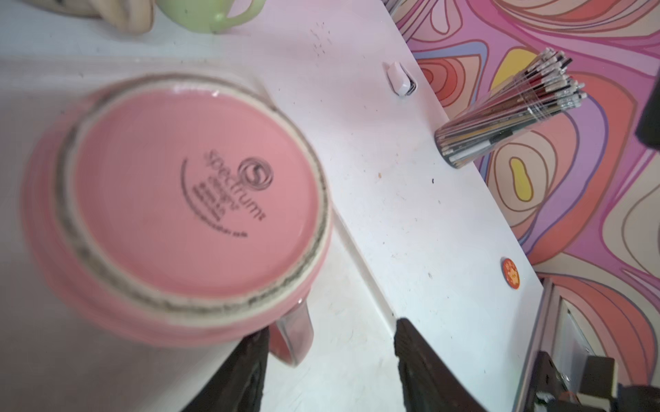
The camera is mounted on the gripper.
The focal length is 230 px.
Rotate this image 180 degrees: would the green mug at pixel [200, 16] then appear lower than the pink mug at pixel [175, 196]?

Yes

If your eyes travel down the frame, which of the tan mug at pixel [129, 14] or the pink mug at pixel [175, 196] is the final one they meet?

The pink mug

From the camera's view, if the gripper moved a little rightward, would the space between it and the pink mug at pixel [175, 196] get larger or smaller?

Larger

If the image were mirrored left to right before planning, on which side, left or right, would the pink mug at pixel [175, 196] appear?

Right

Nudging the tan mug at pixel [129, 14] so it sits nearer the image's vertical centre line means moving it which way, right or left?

Right

